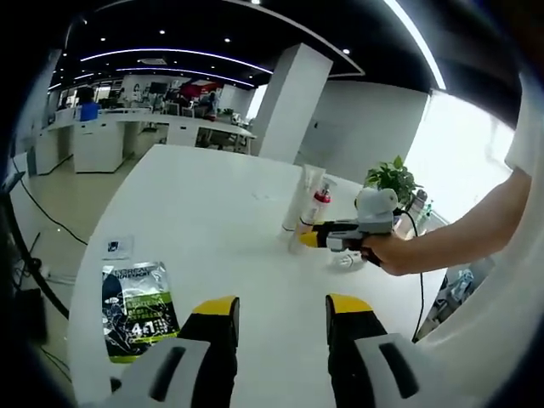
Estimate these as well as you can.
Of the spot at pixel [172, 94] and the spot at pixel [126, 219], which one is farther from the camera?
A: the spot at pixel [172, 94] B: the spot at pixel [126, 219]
A
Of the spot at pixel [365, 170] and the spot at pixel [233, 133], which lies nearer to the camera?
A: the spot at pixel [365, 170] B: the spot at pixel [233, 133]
B
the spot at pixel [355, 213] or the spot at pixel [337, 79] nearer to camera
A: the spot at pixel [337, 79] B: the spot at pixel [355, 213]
B
